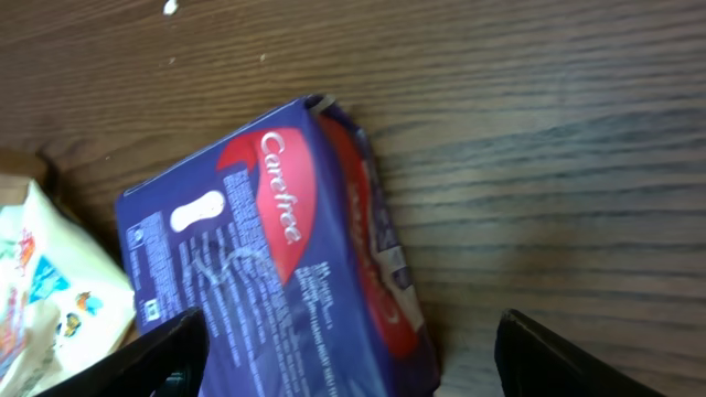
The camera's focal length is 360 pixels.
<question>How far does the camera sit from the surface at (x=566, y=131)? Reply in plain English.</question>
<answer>Relative to the camera, the surface at (x=566, y=131) sits at a depth of 140 millimetres.</answer>
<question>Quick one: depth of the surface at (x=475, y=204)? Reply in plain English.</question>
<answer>The surface at (x=475, y=204) is at a depth of 154 millimetres.</answer>
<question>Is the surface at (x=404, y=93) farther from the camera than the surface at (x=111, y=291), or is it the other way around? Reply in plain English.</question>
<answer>For the surface at (x=404, y=93) versus the surface at (x=111, y=291), the deeper object is the surface at (x=111, y=291).</answer>
